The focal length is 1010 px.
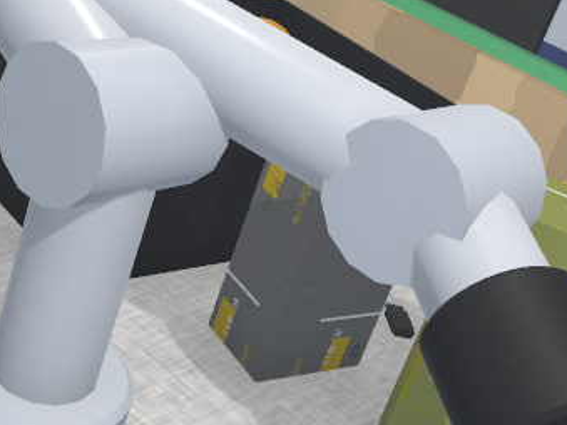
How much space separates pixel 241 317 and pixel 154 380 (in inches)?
2.88

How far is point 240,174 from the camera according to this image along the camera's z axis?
2.373 feet

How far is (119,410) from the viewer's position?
529 mm

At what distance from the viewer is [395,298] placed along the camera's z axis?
0.806 metres

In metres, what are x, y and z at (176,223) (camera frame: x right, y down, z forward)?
(-0.075, 0.007, 0.706)

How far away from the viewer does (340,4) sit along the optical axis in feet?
3.757

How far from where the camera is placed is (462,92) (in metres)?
1.077

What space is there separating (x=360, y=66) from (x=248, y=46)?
51.7 cm

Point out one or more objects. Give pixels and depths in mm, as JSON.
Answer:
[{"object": "plug", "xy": [398, 322], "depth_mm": 758}]

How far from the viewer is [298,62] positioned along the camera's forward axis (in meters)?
0.465

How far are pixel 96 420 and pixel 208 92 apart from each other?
0.178m

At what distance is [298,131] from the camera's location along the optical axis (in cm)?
45.9

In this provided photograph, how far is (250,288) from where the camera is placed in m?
0.649

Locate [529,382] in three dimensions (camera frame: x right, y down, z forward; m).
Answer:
(0.091, 0.063, 0.382)
